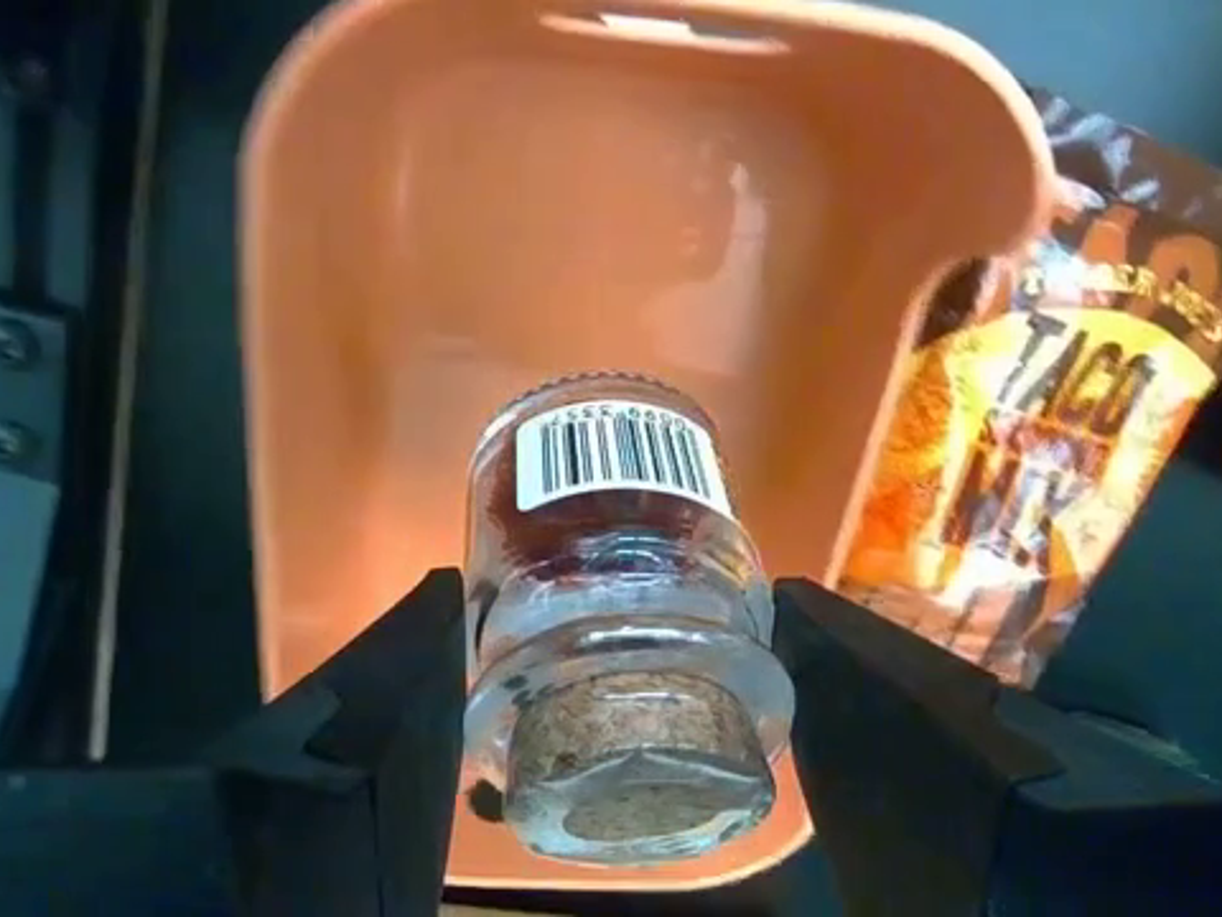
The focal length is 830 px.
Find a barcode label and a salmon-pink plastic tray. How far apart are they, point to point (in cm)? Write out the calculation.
Barcode label: at (622, 454), depth ~ 10.3 cm
Salmon-pink plastic tray: at (390, 332), depth ~ 17.3 cm
Gap across the image ~ 4.8 cm
Depth gap = 17.3 - 10.3 = 7.0 cm
Straight-line distance = sqrt(gap across the image**2 + depth gap**2) = sqrt(4.8**2 + 7.0**2) = 8.5 cm
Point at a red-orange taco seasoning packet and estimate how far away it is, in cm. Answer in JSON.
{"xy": [1027, 436], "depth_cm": 17.7}
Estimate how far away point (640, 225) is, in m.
0.164
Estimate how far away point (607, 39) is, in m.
0.135
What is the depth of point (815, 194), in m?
0.160
